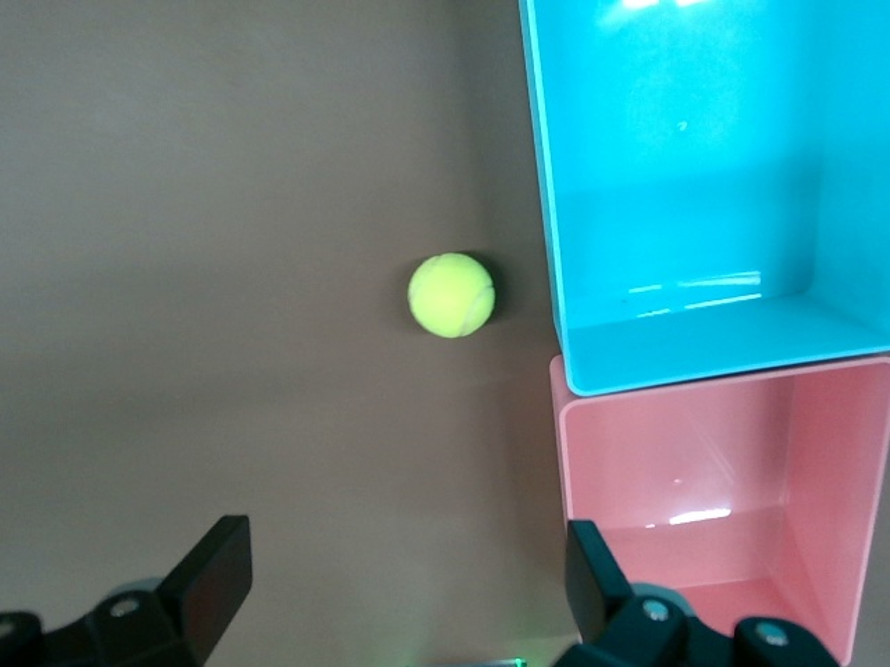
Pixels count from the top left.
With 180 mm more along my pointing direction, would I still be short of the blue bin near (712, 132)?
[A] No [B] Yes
[B]
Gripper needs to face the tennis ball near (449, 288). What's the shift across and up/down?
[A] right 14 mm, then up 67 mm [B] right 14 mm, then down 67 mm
[A]
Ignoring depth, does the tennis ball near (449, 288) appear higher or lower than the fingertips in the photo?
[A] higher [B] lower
[A]
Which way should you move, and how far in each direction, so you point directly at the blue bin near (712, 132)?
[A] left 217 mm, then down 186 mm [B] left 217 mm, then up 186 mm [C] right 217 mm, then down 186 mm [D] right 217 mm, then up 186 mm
[D]
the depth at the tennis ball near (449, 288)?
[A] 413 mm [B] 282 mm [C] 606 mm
[A]
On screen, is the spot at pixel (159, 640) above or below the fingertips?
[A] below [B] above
[A]
